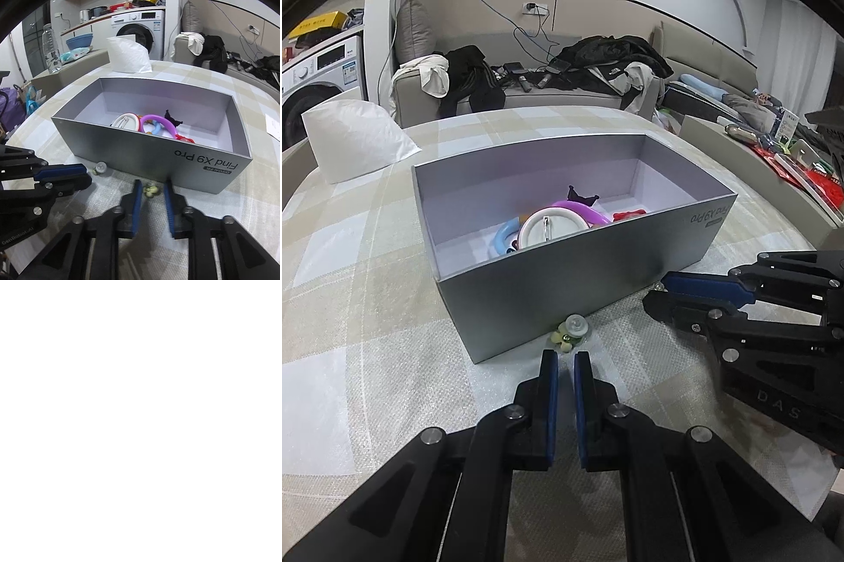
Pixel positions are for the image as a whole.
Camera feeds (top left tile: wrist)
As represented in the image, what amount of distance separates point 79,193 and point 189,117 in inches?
6.33

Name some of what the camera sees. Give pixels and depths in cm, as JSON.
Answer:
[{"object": "grey box", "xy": [150, 155], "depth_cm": 10.1}]

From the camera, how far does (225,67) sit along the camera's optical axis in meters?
0.803

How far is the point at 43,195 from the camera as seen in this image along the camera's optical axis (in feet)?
0.251

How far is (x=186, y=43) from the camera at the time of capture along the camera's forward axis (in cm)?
82.8

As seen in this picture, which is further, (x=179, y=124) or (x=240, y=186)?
(x=179, y=124)

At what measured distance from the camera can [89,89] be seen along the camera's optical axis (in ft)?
0.530

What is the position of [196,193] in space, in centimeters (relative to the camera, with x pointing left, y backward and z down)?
(-5.6, -11.5, 5.2)

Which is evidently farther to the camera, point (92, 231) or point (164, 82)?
point (164, 82)

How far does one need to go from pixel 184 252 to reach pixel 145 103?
0.591 ft

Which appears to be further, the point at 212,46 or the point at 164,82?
the point at 212,46

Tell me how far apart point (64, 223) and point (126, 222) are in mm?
86

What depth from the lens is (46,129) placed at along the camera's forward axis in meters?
0.210

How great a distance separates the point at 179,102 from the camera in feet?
0.510

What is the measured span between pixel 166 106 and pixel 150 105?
0.073 ft

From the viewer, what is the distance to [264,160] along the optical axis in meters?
0.128

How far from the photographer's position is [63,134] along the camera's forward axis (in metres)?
0.132

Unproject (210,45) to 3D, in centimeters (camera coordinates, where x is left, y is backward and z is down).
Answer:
(-61.3, -86.6, -89.0)
